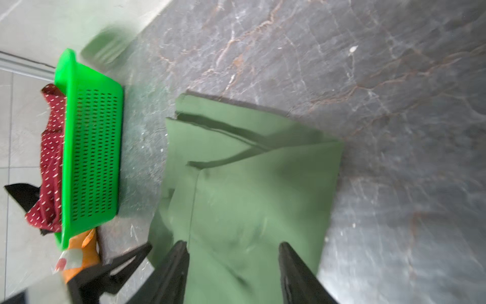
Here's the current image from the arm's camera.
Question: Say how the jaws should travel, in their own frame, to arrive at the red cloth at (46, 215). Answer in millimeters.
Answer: Move 328 millimeters left, 137 millimeters down and 153 millimeters forward.

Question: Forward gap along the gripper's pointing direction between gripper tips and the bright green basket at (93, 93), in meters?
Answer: 0.279 meters ahead.

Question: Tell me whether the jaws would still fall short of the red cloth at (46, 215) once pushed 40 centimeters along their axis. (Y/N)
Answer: N

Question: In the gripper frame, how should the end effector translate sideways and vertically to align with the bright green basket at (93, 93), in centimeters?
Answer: You'd move 27.6 centimeters left and 3.6 centimeters up.

